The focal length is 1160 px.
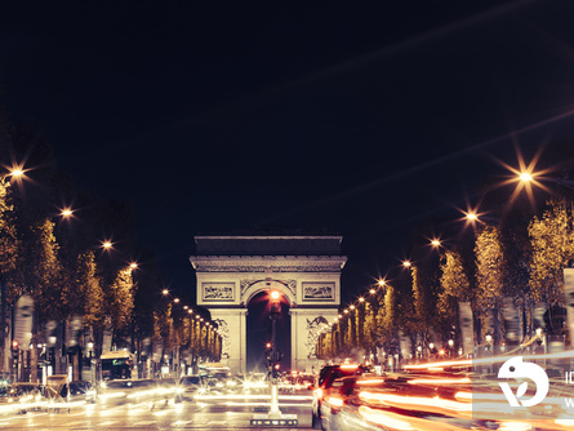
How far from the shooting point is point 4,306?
194ft

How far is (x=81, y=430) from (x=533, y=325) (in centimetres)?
4614

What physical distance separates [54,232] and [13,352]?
38.8 ft

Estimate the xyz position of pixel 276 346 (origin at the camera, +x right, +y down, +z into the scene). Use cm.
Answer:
(-36, 452, 4006)

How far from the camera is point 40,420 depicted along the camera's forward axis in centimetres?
3935

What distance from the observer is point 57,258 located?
7028 centimetres

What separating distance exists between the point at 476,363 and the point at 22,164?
112 ft

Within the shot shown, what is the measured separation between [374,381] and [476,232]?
47.5 metres

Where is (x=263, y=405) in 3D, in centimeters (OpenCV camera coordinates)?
(-101, 823, 5025)

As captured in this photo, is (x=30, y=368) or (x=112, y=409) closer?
(x=112, y=409)

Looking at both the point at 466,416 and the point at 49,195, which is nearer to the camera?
the point at 466,416

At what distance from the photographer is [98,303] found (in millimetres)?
77495

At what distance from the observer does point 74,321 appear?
72.9 metres

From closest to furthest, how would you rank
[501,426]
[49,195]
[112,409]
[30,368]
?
[501,426] < [112,409] < [49,195] < [30,368]

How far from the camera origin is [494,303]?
238 feet

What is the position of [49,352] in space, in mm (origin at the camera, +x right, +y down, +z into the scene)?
(-15551, 9000, 75755)

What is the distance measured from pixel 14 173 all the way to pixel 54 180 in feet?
37.6

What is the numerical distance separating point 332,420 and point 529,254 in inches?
1380

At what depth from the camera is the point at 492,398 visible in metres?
25.4

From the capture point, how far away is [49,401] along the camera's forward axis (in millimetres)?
48440

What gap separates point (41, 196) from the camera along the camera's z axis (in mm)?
63469

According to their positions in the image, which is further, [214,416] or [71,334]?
[71,334]

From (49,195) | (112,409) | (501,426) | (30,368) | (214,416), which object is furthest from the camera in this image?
(30,368)
